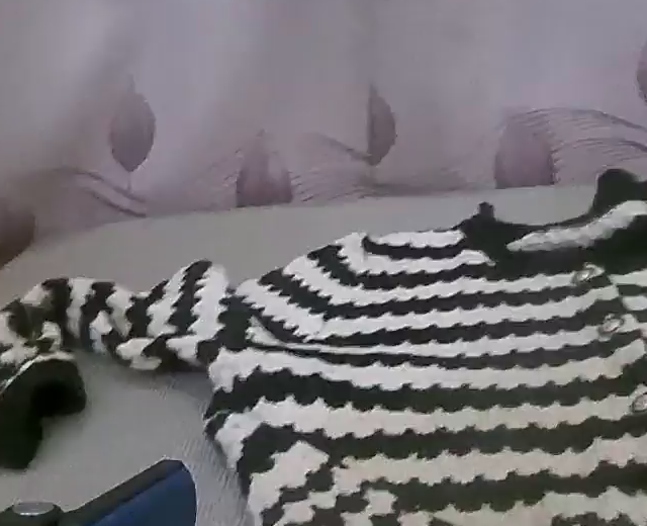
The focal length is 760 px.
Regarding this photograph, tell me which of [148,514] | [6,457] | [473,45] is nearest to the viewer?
[148,514]

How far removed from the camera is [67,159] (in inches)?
28.60

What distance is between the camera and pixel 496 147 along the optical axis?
0.691m

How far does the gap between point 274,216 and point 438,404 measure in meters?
0.388

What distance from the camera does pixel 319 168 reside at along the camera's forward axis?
720mm

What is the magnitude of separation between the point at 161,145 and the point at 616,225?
437mm

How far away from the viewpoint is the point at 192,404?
441 mm

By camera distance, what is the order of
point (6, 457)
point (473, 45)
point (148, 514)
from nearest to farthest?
1. point (148, 514)
2. point (6, 457)
3. point (473, 45)

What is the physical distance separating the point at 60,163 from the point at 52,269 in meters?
0.105

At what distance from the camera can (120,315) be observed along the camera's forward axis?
549 millimetres

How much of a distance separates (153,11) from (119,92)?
0.085 m

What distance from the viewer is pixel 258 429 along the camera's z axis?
1.259 feet

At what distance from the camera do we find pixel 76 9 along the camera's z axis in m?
0.661

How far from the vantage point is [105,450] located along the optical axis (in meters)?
0.412

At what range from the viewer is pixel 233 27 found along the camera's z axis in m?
0.675

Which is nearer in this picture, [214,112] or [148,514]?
[148,514]

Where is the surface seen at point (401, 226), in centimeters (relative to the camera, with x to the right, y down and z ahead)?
(6.7, -3.2, 64.6)

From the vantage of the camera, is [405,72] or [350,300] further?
[405,72]

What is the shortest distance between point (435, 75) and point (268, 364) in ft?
1.149

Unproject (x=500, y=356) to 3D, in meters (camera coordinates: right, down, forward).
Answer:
(0.100, 0.053, 0.418)

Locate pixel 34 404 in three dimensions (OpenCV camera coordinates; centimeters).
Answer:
(-18.4, 8.6, 44.7)

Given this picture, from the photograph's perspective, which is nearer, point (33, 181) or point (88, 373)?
point (88, 373)

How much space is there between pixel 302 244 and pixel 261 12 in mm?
217
